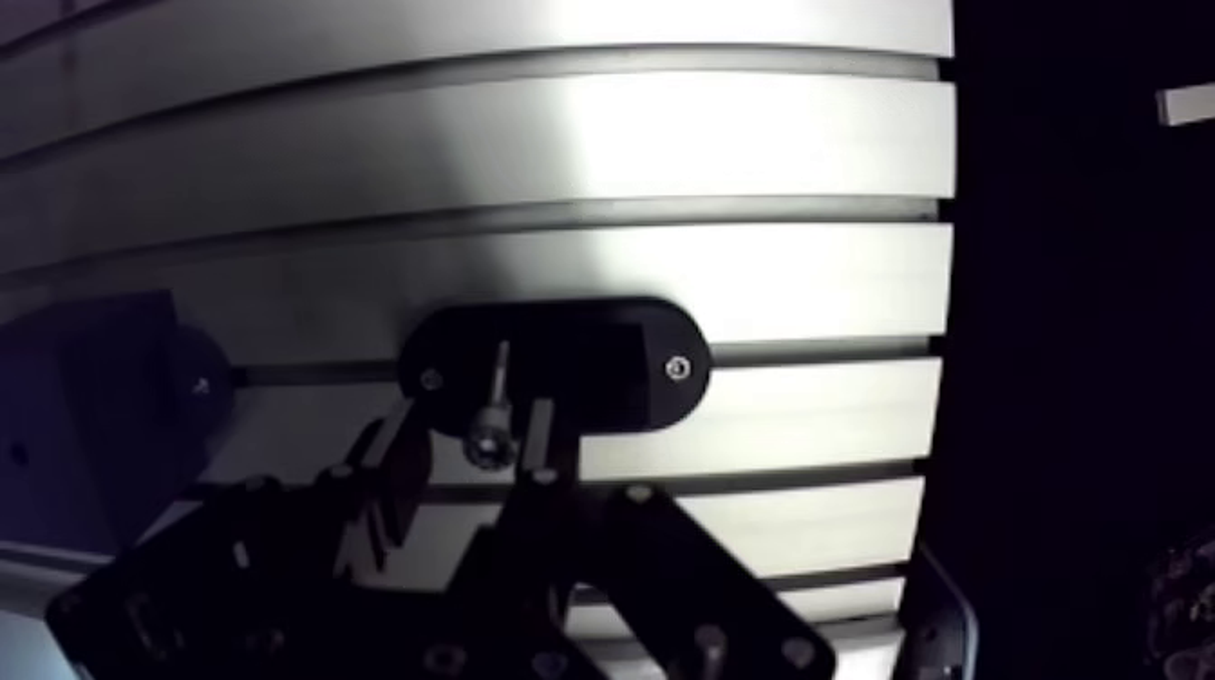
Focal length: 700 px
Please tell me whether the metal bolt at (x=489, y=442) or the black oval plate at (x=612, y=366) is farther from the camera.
The black oval plate
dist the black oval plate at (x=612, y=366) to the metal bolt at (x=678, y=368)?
2.2cm
